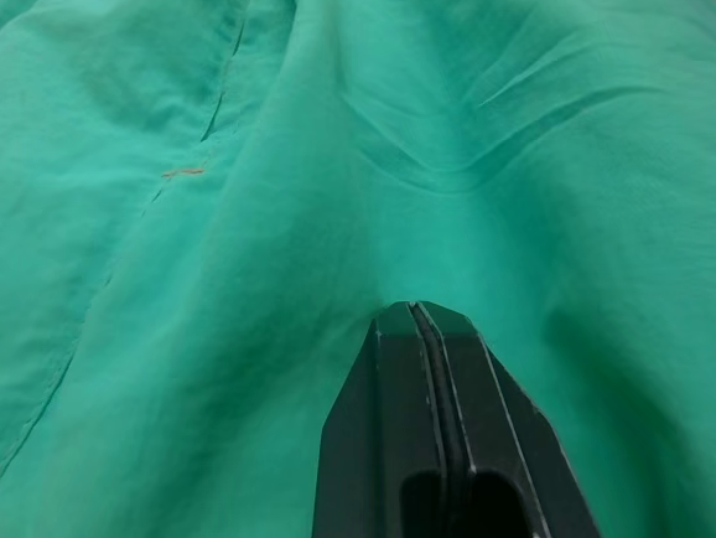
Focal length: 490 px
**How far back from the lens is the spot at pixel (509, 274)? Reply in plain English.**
Approximately 96 millimetres.

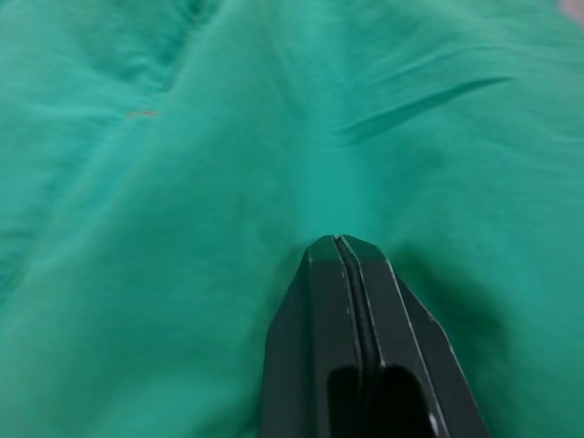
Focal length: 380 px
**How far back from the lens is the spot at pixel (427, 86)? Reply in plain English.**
Approximately 104 millimetres.

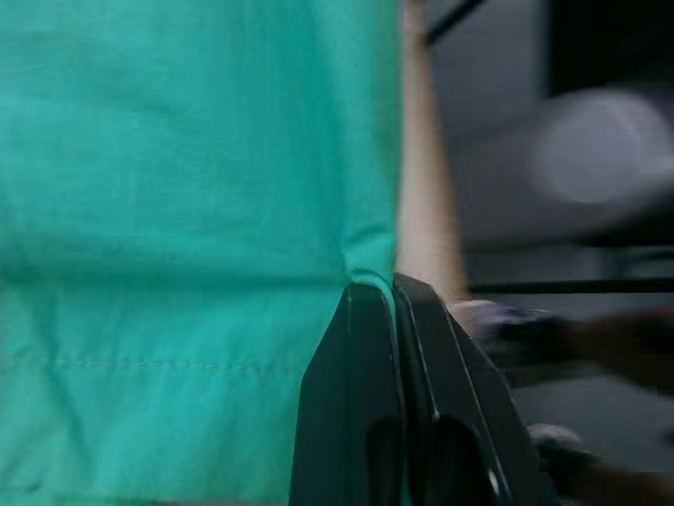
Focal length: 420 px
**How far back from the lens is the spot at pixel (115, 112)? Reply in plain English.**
Approximately 96 millimetres.

